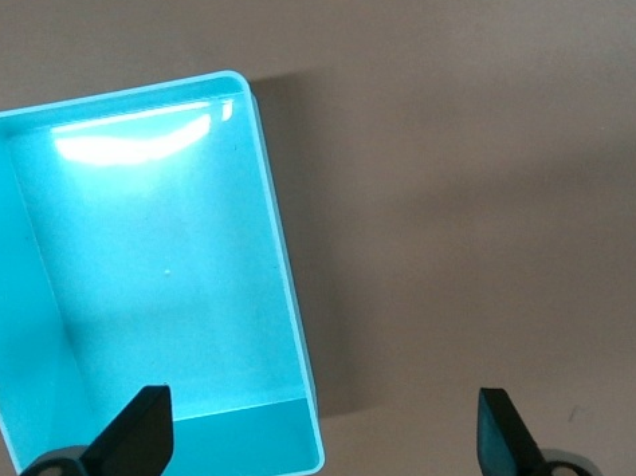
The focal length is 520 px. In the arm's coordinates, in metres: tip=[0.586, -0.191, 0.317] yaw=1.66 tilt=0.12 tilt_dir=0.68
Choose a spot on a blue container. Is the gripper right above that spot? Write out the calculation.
Blue container: at (103, 225)
Going straight down, the gripper lands at: (323, 225)
Error right in the picture ≈ -0.197 m
Error up in the picture ≈ 0.007 m
Picture right, in the arm's axes = (cos(yaw), sin(yaw)) = (cos(1.66), sin(1.66)) = (-0.089, 0.996)
Picture up, in the arm's axes = (-sin(yaw), cos(yaw)) = (-0.996, -0.089)
Move = error right * picture right + error up * picture up = -0.197 * (-0.089, 0.996) + 0.007 * (-0.996, -0.089) = (0.011, -0.197) m
Target = tip + move = (0.586, -0.191) + (0.011, -0.197) = (0.597, -0.388) m
Distance to move = sqrt(0.011^2 + (-0.197)^2) = 0.197 m
Lined up (within 0.02 m)? 0.197 >= 0.02, so no
